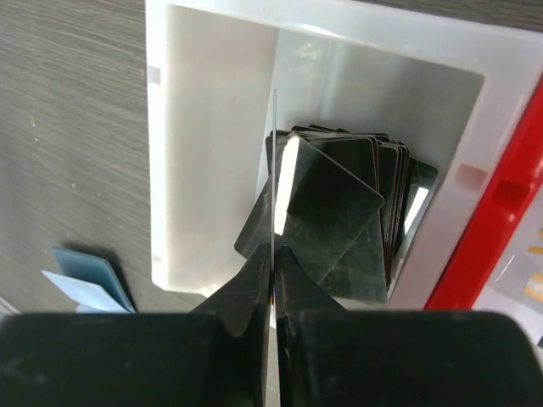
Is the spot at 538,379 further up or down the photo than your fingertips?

down

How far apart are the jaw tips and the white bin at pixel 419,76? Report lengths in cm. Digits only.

10.0

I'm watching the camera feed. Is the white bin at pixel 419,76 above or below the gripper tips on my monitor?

above

